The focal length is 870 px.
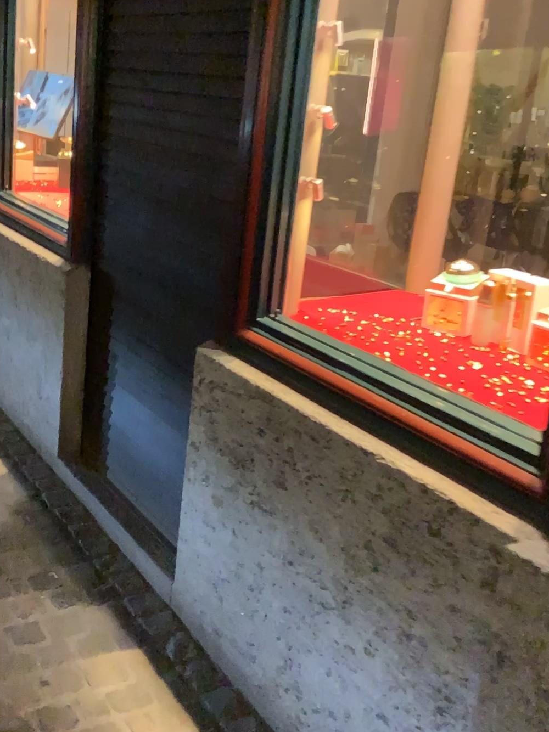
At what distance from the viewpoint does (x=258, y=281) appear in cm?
205

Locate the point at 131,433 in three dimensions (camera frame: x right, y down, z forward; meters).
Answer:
(-0.44, 0.21, 2.67)

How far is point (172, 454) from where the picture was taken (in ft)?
8.15

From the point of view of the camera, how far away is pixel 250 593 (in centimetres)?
203

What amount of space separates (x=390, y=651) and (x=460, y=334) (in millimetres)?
754

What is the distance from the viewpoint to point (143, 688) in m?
2.06

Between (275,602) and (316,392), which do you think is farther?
(275,602)

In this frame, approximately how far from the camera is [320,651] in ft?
5.95

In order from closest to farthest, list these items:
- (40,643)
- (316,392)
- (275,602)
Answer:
(316,392)
(275,602)
(40,643)

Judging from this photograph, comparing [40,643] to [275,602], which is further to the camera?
[40,643]

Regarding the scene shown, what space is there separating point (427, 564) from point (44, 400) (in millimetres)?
1985

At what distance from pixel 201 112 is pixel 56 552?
1326mm

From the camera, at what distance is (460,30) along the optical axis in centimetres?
227

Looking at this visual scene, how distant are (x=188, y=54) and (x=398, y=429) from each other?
1.23m

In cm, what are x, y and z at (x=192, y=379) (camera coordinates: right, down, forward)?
(-20, 3, 217)

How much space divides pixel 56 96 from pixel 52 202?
1.45 ft

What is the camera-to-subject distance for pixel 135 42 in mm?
2520

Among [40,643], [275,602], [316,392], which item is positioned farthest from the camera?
[40,643]

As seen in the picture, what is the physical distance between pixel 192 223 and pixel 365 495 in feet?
3.25

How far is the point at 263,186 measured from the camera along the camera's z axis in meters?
1.98

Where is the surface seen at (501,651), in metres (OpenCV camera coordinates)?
(0.35, 0.44, 1.36)

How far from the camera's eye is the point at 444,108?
92.7 inches
